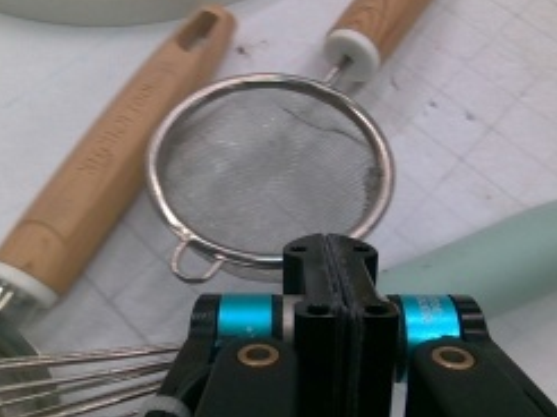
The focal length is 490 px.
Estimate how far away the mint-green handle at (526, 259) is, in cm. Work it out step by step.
True size: about 2.5 cm
Endpoints: (509, 217), (541, 295)
Apparent size = sqrt((541 - 509)^2 + (295 - 217)^2) = 84 px
Distance from the camera = focal length * true size / apparent size = 490 * 2.5 / 84 = 14.6 cm
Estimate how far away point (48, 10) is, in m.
0.182
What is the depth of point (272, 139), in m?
0.172
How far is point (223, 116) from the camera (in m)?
0.173
